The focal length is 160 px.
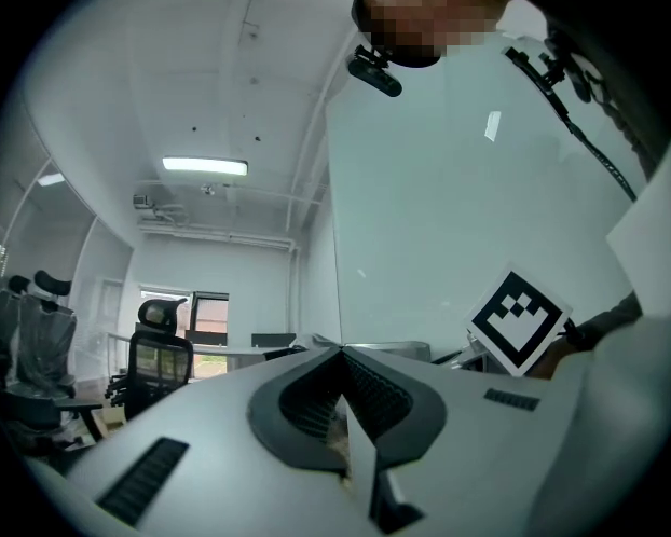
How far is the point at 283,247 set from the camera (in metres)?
3.504

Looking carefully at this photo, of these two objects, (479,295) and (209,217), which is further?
(209,217)

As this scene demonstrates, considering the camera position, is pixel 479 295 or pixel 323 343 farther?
pixel 323 343

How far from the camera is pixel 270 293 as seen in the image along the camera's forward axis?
3.202 m

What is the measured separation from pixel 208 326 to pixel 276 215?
111.19 inches

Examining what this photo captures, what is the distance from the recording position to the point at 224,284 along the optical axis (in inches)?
115.56

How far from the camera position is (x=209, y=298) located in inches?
109.86

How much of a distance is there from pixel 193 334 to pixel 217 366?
2.415 feet

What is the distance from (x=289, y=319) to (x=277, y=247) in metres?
1.583

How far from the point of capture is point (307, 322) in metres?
3.175

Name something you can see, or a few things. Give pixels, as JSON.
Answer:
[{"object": "glass door", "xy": [448, 210]}]

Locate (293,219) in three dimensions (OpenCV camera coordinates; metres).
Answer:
(-1.003, -1.185, 3.788)

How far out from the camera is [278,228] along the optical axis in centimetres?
365.4

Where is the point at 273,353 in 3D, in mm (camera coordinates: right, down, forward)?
(-594, 805, 1401)

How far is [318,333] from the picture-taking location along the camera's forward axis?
8.310ft

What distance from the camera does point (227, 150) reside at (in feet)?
6.812

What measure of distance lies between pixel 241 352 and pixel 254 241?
7.123ft
